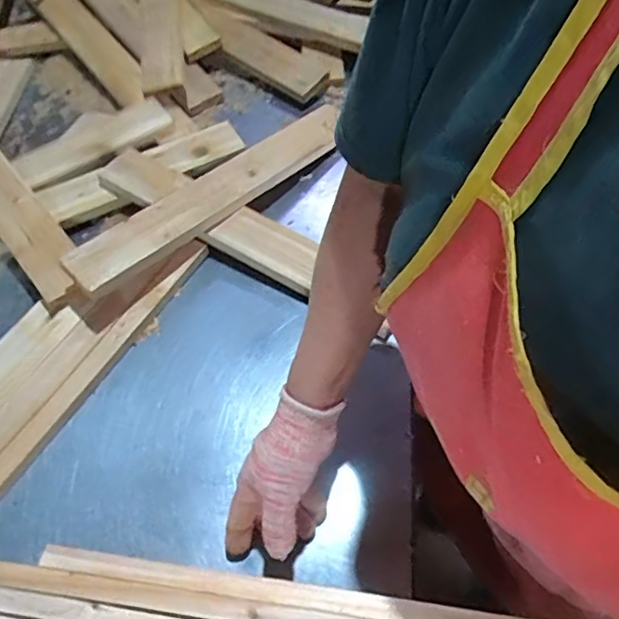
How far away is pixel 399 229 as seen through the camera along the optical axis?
324mm

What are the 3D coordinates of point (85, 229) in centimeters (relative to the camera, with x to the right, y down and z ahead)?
(-33.7, -12.0, 82.6)

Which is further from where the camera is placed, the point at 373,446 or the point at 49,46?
the point at 49,46

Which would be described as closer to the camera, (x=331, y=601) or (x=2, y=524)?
(x=331, y=601)

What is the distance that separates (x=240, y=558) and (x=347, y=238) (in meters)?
0.33

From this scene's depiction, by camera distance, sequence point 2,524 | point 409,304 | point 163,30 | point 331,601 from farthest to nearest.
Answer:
point 163,30, point 2,524, point 331,601, point 409,304

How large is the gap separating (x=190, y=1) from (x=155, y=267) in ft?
2.05

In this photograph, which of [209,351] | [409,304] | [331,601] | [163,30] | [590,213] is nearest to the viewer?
[590,213]

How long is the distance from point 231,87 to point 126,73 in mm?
316

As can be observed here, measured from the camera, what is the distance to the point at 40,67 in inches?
42.72

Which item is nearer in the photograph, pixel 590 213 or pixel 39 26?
pixel 590 213

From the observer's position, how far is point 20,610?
1.541 ft

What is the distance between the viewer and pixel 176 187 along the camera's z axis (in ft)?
2.57

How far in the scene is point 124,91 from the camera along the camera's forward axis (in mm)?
1144

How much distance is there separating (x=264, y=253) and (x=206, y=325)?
0.13 metres

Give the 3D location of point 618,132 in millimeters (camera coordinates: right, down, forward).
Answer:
(108, -62, 192)

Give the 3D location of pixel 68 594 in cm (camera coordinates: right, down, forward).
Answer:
(-20.9, 24.7, 47.5)

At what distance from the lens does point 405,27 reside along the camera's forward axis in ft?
0.99

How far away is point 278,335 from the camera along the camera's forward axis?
69.2 centimetres

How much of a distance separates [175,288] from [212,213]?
112 millimetres

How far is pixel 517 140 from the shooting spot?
226 mm

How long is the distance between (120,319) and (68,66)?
669 millimetres

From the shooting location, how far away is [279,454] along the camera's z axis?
0.47 meters
